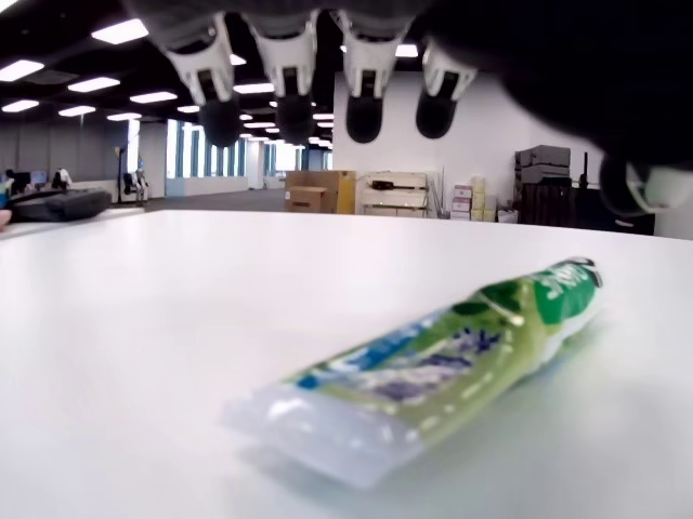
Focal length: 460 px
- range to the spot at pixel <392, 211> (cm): 514.8
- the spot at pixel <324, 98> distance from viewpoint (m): 4.978
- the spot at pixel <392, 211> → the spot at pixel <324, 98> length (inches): 60.2
